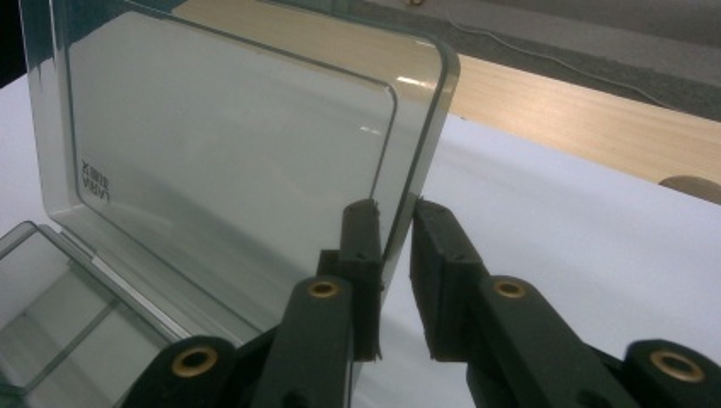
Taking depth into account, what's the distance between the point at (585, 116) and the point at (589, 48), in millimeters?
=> Approximately 1273 mm.
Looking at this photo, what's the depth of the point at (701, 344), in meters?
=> I'd estimate 0.167 m.
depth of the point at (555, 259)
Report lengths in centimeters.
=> The camera is 19.7 cm from the point at (555, 259).
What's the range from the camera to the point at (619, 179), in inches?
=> Its depth is about 8.7 in.
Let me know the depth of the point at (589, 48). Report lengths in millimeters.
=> It's 1278 mm away.
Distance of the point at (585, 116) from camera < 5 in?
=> no
